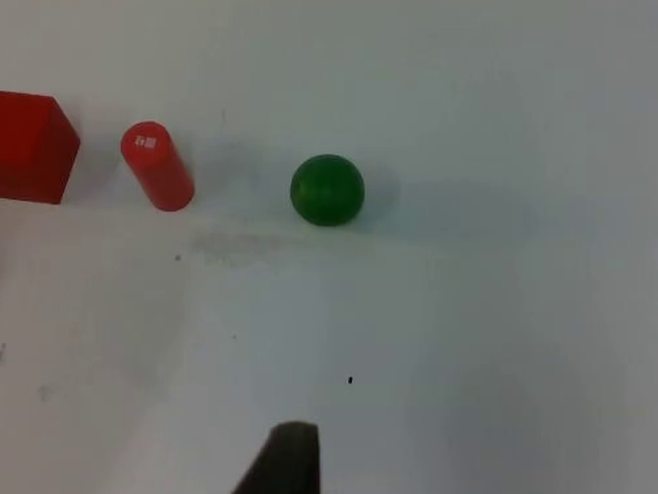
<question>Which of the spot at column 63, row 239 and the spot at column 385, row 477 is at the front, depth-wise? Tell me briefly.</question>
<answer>The spot at column 385, row 477, I think.</answer>
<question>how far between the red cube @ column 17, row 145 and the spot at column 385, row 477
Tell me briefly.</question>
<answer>The distance is about 28.2 cm.</answer>
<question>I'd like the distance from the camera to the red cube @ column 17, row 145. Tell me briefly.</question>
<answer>Somewhere near 47.3 cm.</answer>
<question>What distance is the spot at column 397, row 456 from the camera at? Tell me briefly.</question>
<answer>Estimated at 43.1 cm.</answer>
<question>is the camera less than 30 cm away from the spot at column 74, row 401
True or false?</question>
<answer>false</answer>
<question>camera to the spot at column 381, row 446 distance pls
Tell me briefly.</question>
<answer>About 43.4 cm.</answer>
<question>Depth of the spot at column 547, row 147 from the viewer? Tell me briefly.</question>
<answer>50.6 cm.</answer>
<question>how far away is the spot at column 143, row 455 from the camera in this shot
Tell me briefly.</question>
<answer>Somewhere near 44.2 cm.</answer>
